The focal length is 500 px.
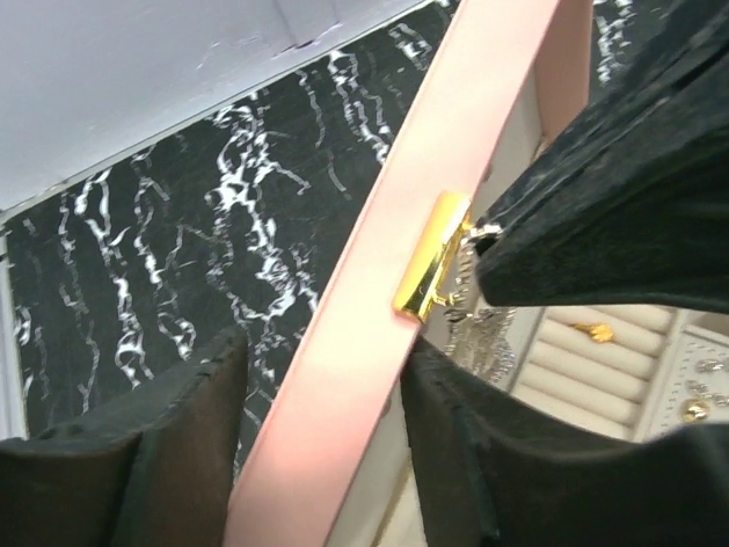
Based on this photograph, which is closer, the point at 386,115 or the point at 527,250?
the point at 527,250

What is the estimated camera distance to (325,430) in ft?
0.367

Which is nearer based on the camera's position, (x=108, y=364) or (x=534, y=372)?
(x=534, y=372)

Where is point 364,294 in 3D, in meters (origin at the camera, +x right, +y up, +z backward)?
(0.000, -0.005, -0.119)

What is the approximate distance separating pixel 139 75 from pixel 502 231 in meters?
0.444

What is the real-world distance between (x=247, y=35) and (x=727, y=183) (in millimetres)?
449

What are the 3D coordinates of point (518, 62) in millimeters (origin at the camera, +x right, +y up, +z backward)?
(40, 55, -133)

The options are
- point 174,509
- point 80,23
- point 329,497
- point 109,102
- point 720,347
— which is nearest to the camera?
point 174,509

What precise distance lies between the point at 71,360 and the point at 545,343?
0.386 meters

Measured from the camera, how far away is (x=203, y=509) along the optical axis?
0.285 ft

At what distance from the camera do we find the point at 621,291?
89 millimetres

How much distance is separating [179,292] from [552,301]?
379 mm

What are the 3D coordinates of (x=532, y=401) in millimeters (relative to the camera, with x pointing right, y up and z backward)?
(89, -69, -273)

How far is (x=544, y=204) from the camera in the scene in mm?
82

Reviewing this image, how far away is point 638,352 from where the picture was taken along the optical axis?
0.271 m

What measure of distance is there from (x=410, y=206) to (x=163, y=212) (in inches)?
14.94

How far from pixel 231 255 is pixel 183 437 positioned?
35.7 centimetres

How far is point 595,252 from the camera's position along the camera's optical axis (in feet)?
0.268

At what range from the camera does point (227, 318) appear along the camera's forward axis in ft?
1.322

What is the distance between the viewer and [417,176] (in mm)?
128

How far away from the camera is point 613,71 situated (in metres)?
0.398

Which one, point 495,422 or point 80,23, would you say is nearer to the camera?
point 495,422

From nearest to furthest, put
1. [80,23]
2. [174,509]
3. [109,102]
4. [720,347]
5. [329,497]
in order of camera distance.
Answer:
[174,509] < [329,497] < [720,347] < [80,23] < [109,102]
